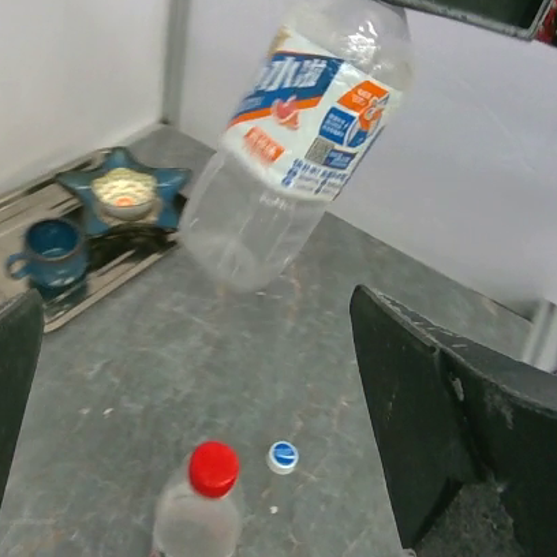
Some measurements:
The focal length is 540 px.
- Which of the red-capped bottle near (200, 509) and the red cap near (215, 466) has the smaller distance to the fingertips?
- The red cap is nearest.
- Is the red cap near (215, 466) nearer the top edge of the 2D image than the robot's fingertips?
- No.
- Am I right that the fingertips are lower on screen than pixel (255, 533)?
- No.
